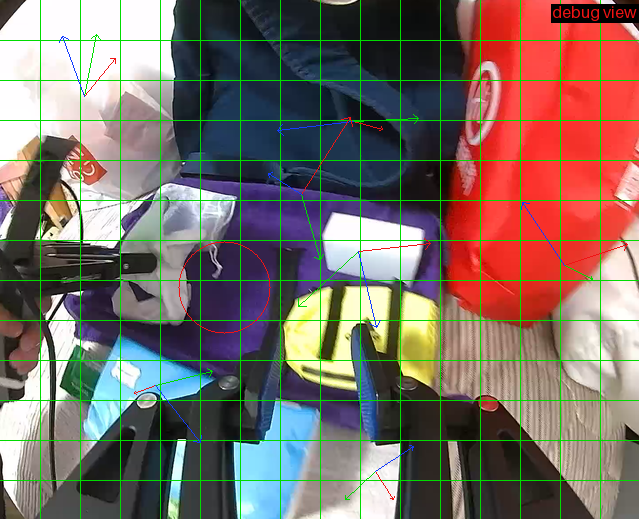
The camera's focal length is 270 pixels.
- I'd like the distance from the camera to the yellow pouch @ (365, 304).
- 199 millimeters.
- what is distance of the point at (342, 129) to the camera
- 286 millimeters.
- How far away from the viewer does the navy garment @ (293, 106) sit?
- 303 millimeters.
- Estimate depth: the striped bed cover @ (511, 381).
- 187 millimeters.
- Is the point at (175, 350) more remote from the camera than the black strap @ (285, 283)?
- Nope.
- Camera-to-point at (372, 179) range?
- 277 millimeters.
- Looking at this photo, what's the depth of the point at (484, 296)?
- 205 millimeters.
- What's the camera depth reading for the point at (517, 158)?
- 134 millimeters.
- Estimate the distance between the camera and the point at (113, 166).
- 298 millimeters.
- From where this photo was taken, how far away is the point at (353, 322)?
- 198 millimeters.
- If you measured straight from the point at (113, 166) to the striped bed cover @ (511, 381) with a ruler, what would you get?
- 548 millimeters.
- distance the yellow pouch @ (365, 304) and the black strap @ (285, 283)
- 87 millimeters.
